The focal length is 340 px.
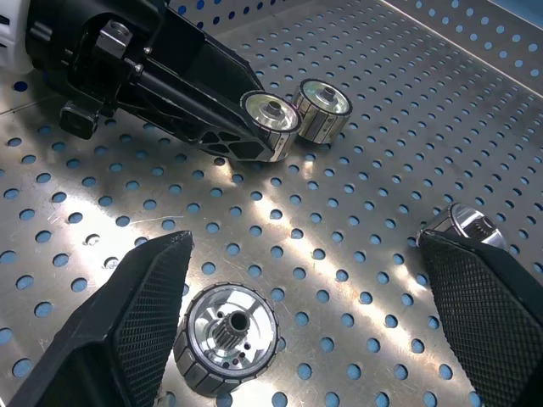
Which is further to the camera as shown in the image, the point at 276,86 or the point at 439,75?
the point at 439,75

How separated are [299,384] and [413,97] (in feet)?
0.791

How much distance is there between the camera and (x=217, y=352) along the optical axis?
12.0 centimetres

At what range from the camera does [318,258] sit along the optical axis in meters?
0.178

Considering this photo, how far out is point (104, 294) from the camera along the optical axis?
6.7 cm

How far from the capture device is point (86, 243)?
156 mm

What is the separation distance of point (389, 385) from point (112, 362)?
131 millimetres

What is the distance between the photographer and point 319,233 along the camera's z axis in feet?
0.608

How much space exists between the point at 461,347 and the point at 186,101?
5.09 inches

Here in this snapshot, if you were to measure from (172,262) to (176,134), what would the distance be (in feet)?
0.302

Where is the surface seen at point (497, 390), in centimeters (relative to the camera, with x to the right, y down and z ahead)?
(4.7, 3.8, 6.8)

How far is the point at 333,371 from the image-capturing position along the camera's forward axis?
147 mm

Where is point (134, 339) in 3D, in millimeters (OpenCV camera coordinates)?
(-26, 26, 65)

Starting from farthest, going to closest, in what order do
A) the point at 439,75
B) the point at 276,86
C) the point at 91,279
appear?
the point at 439,75, the point at 276,86, the point at 91,279

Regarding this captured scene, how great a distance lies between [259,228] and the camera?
7.09 inches

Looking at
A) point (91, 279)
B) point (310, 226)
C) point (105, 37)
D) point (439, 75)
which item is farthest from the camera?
point (439, 75)

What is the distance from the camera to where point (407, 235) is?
197mm

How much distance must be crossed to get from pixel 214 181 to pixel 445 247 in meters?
0.128

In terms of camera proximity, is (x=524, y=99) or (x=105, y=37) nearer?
(x=105, y=37)

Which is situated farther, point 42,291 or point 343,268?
point 343,268

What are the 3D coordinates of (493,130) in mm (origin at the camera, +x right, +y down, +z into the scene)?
(187, -61, 276)

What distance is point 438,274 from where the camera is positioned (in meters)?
0.092

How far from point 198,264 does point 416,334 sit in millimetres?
111
